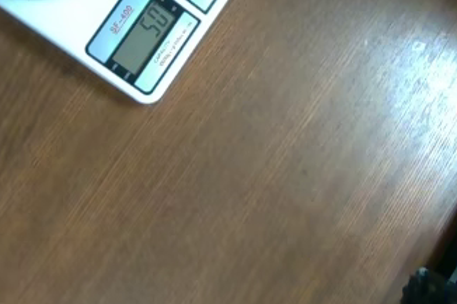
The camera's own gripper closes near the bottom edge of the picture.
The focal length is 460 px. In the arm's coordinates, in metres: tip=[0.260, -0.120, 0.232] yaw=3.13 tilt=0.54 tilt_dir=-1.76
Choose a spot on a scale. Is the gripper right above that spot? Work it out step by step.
Scale: pixel (124, 7)
Going straight down, the gripper lands at: (162, 198)
Gap right in the picture ≈ -0.029 m
Gap up in the picture ≈ 0.135 m
Picture right, in the arm's axes = (cos(yaw), sin(yaw)) = (cos(3.13), sin(3.13)) = (-1.000, 0.012)
Picture up, in the arm's axes = (-sin(yaw), cos(yaw)) = (-0.012, -1.000)
Move = gap right × picture right + gap up × picture up = -0.029 × (-1.000, 0.012) + 0.135 × (-0.012, -1.000) = (0.027, -0.135) m
Target = tip + move = (0.260, -0.120) + (0.027, -0.135) = (0.287, -0.255) m
Distance to move = √(0.027² + (-0.135)²) = 0.138 m
Lined up (within 0.02 m)? 0.138 ≥ 0.02, so no
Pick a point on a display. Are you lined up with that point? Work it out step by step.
Display: pixel (152, 25)
Going straight down, the gripper lands at: (162, 198)
Gap right in the picture ≈ -0.009 m
Gap up in the picture ≈ 0.123 m
Picture right, in the arm's axes = (cos(yaw), sin(yaw)) = (cos(3.13), sin(3.13)) = (-1.000, 0.012)
Picture up, in the arm's axes = (-sin(yaw), cos(yaw)) = (-0.012, -1.000)
Move = gap right × picture right + gap up × picture up = -0.009 × (-1.000, 0.012) + 0.123 × (-0.012, -1.000) = (0.008, -0.123) m
Target = tip + move = (0.260, -0.120) + (0.008, -0.123) = (0.268, -0.243) m
Distance to move = √(0.008² + (-0.123)²) = 0.123 m
Lined up (within 0.02 m)? 0.123 ≥ 0.02, so no
